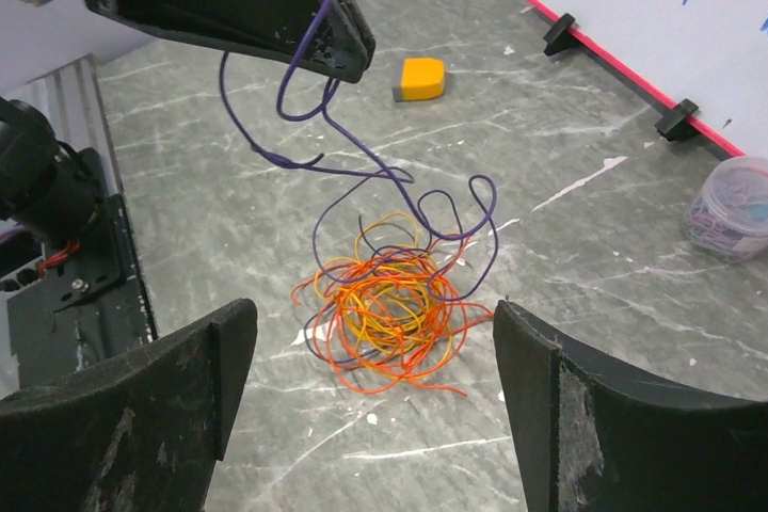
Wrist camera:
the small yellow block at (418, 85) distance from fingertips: 0.367 m.
